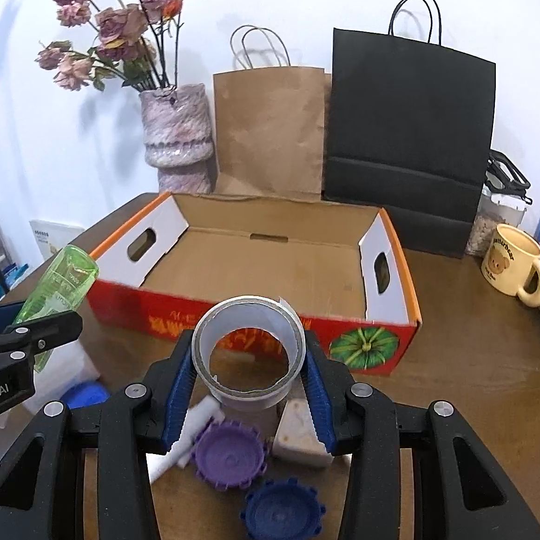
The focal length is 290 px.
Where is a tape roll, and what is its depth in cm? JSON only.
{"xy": [266, 314], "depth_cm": 12.0}
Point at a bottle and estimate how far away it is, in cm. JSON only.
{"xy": [70, 274], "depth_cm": 15.7}
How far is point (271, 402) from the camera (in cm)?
10.0
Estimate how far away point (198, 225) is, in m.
0.45
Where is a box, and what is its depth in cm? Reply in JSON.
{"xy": [187, 253], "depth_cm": 40.3}
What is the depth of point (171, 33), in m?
0.42
